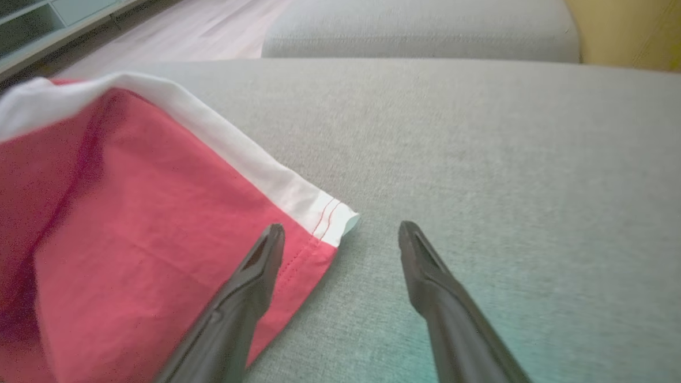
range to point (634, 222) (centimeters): 14.5
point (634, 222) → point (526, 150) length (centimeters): 7.0
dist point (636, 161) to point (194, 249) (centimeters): 26.0
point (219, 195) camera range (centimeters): 14.3
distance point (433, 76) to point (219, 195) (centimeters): 23.4
